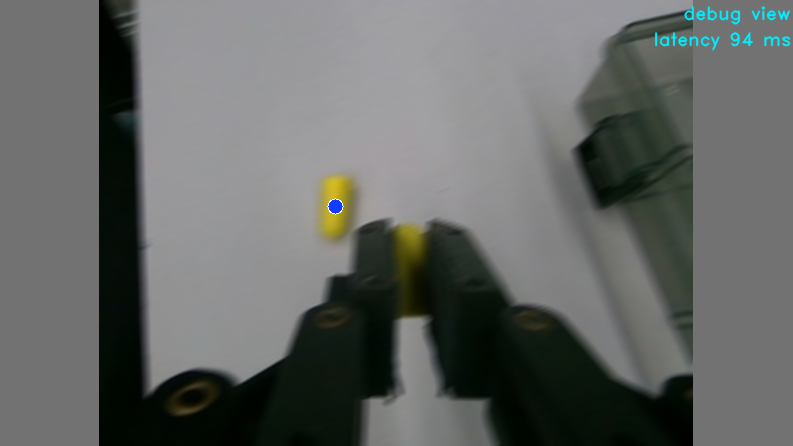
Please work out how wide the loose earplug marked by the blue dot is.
13 mm
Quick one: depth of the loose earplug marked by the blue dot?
161 mm
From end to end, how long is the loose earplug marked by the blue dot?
25 mm
